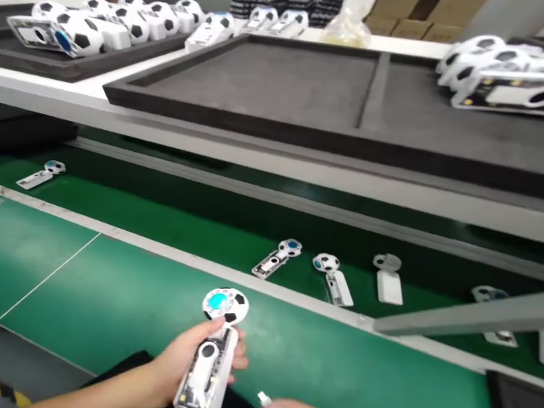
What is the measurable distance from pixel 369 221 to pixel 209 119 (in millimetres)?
710

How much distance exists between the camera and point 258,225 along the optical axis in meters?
1.234

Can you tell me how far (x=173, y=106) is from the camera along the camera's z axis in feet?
0.798

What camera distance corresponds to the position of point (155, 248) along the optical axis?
0.618 meters

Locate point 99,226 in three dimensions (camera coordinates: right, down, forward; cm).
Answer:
(-53.0, 9.0, 64.0)

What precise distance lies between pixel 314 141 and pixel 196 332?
0.313m

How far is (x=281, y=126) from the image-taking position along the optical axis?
0.772 feet

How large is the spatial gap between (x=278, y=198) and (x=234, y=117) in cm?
63.6

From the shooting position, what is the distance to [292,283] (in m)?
0.680

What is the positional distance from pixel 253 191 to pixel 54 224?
26.31 inches

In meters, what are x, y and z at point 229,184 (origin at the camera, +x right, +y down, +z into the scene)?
(-0.160, -0.098, 0.886)

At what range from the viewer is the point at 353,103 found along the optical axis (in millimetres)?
332

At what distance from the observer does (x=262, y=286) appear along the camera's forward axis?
617mm

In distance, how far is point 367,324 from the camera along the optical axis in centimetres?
62.1

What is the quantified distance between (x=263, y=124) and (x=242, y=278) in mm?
526

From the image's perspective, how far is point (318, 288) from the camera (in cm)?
69.2

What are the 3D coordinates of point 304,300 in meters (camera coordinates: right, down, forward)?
(0.079, 0.327, 0.616)
